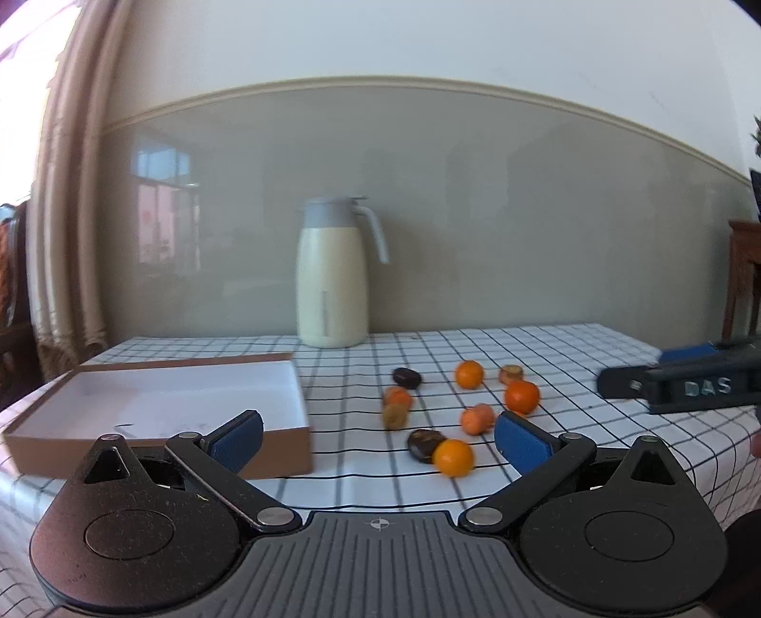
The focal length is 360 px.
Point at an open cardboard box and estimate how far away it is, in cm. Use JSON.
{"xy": [157, 404], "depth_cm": 37.9}
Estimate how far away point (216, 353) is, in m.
0.60
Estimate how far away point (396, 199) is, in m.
0.70
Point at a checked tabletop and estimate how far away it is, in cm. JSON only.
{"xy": [595, 352], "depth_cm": 56.9}
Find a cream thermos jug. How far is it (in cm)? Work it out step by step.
Pixel: (331, 278)
Edges: (342, 196), (342, 347)
Apparent size = 347 − 196 = 151 px
Real size ≈ 26.8 cm
Depth = focal length × real size ÷ apparent size = 360 × 26.8 ÷ 151 = 63.9 cm
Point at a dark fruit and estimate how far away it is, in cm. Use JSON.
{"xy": [424, 445], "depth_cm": 29.6}
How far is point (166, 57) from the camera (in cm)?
58.3
